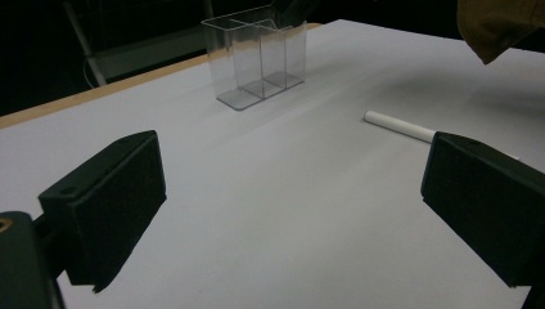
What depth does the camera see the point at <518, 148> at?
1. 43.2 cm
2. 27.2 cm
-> 2
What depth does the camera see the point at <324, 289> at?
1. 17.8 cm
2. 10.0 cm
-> 1
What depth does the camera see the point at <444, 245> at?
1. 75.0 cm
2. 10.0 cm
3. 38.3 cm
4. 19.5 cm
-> 4
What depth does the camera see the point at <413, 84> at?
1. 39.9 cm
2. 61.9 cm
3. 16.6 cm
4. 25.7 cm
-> 1
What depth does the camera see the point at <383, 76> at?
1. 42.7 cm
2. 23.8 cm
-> 1
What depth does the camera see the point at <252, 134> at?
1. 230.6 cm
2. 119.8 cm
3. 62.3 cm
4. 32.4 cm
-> 4
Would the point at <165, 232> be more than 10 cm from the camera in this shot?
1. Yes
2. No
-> 1
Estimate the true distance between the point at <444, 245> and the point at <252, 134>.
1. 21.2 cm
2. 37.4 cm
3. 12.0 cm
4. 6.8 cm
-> 1
